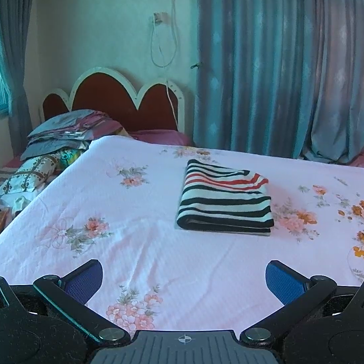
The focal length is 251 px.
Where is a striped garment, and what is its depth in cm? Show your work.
Pixel: (224, 196)
Edges: (181, 192), (272, 210)
Span in the image = sqrt((272 - 181)^2 + (210 - 192)^2) = 93 px
Actual span: about 22.9 cm
Depth = focal length * actual span / span in the image = 251 * 22.9 / 93 = 61.8 cm
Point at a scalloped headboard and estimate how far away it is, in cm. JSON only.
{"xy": [118, 101], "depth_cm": 190.6}
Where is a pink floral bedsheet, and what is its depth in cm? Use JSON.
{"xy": [135, 238], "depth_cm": 53.1}
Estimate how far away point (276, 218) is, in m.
0.597
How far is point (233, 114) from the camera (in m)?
1.790
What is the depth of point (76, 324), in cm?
6.7
